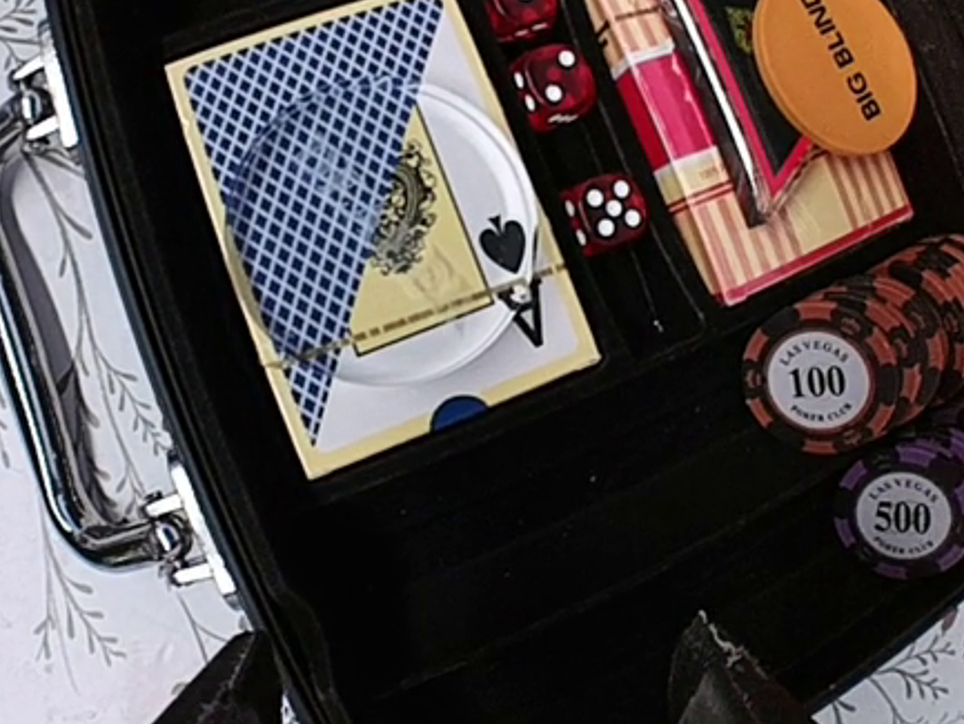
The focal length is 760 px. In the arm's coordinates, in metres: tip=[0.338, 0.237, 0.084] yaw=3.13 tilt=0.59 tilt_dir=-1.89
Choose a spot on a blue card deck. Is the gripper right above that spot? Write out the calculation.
Blue card deck: pixel (335, 125)
Spot straight below the gripper: (414, 551)
Gap right in the image ≈ -0.016 m
Gap up in the image ≈ 0.090 m
Image right, in the arm's axes = (cos(yaw), sin(yaw)) = (cos(3.13), sin(3.13)) = (-1.000, 0.012)
Image up, in the arm's axes = (-sin(yaw), cos(yaw)) = (-0.012, -1.000)
Move = gap right × image right + gap up × image up = -0.016 × (-1.000, 0.012) + 0.090 × (-0.012, -1.000) = (0.015, -0.090) m
Target = tip + move = (0.338, 0.237) + (0.015, -0.090) = (0.353, 0.147) m
Length of the move = √(0.015² + (-0.090)²) = 0.091 m
Lined up (within 0.02 m)? 0.091 ≥ 0.02, so no
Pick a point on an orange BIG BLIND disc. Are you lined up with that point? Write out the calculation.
Orange BIG BLIND disc: pixel (833, 61)
Spot straight below the gripper: (414, 551)
Gap right in the image ≈ 0.097 m
Gap up in the image ≈ 0.108 m
Image right, in the arm's axes = (cos(yaw), sin(yaw)) = (cos(3.13), sin(3.13)) = (-1.000, 0.012)
Image up, in the arm's axes = (-sin(yaw), cos(yaw)) = (-0.012, -1.000)
Move = gap right × image right + gap up × image up = 0.097 × (-1.000, 0.012) + 0.108 × (-0.012, -1.000) = (-0.098, -0.107) m
Target = tip + move = (0.338, 0.237) + (-0.098, -0.107) = (0.240, 0.130) m
Length of the move = √((-0.098)² + (-0.107)²) = 0.145 m
Lined up (within 0.02 m)? 0.145 ≥ 0.02, so no
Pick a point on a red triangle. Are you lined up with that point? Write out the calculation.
Red triangle: pixel (724, 52)
Spot straight below the gripper: (414, 551)
Gap right in the image ≈ 0.068 m
Gap up in the image ≈ 0.109 m
Image right, in the arm's axes = (cos(yaw), sin(yaw)) = (cos(3.13), sin(3.13)) = (-1.000, 0.012)
Image up, in the arm's axes = (-sin(yaw), cos(yaw)) = (-0.012, -1.000)
Move = gap right × image right + gap up × image up = 0.068 × (-1.000, 0.012) + 0.109 × (-0.012, -1.000) = (-0.069, -0.108) m
Target = tip + move = (0.338, 0.237) + (-0.069, -0.108) = (0.269, 0.129) m
Length of the move = √((-0.069)² + (-0.108)²) = 0.128 m
Lined up (within 0.02 m)? 0.128 ≥ 0.02, so no
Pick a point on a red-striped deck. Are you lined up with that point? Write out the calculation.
Red-striped deck: pixel (773, 230)
Spot straight below the gripper: (414, 551)
Gap right in the image ≈ 0.083 m
Gap up in the image ≈ 0.070 m
Image right, in the arm's axes = (cos(yaw), sin(yaw)) = (cos(3.13), sin(3.13)) = (-1.000, 0.012)
Image up, in the arm's axes = (-sin(yaw), cos(yaw)) = (-0.012, -1.000)
Move = gap right × image right + gap up × image up = 0.083 × (-1.000, 0.012) + 0.070 × (-0.012, -1.000) = (-0.084, -0.069) m
Target = tip + move = (0.338, 0.237) + (-0.084, -0.069) = (0.254, 0.168) m
Length of the move = √((-0.084)² + (-0.069)²) = 0.109 m
Lined up (within 0.02 m)? 0.109 ≥ 0.02, so no
